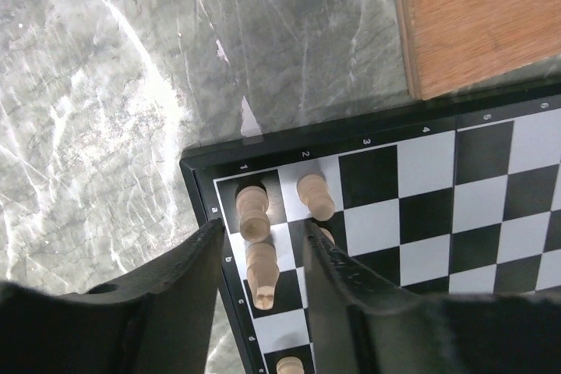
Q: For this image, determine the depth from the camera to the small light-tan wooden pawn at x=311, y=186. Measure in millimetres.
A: 166 mm.
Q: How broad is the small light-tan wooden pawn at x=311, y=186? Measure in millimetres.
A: 13 mm.
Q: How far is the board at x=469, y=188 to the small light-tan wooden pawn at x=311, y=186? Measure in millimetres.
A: 95 mm.
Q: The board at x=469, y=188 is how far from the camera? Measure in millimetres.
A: 189 mm.
